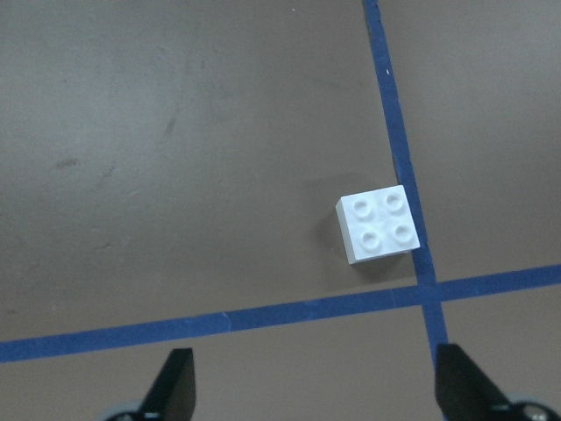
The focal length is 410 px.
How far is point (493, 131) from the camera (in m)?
0.228
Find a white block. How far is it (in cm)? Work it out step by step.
Position in the image: (377, 224)
Endpoints: (369, 191), (384, 255)
Apparent size = √((384 - 369)² + (255 - 191)²) = 66 px
True size ≈ 3.1 cm
Distance = focal length · true size / apparent size = 410 · 3.1 / 66 = 19.3 cm
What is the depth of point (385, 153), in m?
0.224
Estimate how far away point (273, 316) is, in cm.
20.3
